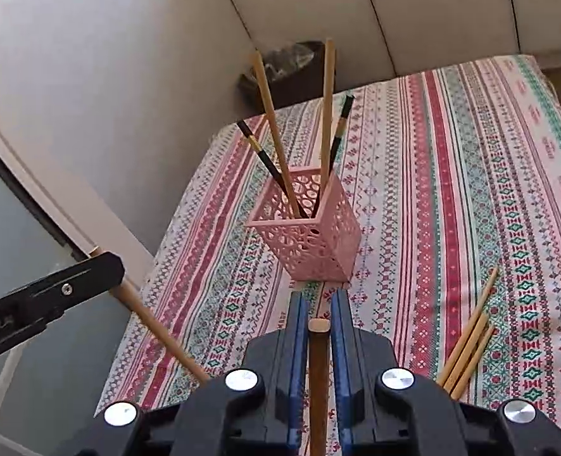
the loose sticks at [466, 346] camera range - 28.5 centimeters
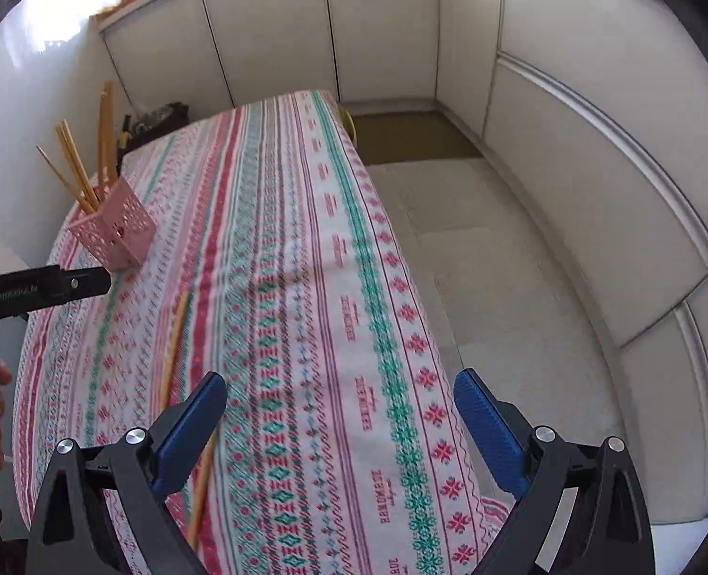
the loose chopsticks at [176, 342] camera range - 23.4 centimeters
